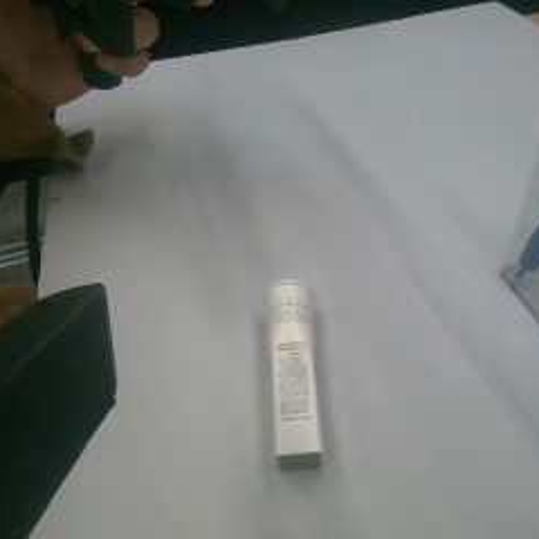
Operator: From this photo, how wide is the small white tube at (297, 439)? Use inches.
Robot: 0.7 inches.
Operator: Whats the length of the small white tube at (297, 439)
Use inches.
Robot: 3.5 inches.
